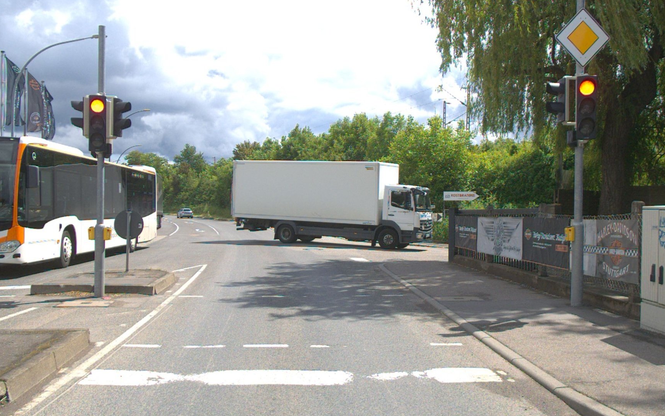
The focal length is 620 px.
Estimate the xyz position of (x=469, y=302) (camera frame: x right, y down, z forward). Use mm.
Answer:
(2137, 1409, 9777)

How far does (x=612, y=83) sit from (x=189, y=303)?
1464 cm

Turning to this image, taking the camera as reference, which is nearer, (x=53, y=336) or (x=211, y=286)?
(x=53, y=336)

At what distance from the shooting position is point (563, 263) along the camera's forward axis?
10.3 metres

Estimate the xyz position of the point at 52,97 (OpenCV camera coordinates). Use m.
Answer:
(-16.04, -6.03, 35.39)

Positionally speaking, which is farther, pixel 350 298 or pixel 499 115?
pixel 499 115

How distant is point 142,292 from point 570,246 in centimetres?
706

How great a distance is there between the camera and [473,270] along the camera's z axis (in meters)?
14.5

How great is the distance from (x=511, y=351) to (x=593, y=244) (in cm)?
363

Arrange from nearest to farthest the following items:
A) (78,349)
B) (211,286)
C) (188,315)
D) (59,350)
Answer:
(59,350) → (78,349) → (188,315) → (211,286)

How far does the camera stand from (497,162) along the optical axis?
37.9 meters

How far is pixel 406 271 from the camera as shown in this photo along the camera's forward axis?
578 inches

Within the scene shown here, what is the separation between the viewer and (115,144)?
10.6 m

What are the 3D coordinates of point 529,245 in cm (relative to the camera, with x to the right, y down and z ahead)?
(374, 68, 1185)

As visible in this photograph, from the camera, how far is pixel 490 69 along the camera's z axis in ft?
63.1

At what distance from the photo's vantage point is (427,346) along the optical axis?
697 centimetres

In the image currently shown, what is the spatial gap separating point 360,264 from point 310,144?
40420 mm

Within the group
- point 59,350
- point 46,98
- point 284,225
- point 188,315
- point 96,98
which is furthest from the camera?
point 46,98

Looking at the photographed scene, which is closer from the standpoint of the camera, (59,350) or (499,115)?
(59,350)

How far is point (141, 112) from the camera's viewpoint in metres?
57.4

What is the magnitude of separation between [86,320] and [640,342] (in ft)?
22.4

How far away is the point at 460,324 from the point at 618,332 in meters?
1.92

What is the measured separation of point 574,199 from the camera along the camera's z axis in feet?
70.4
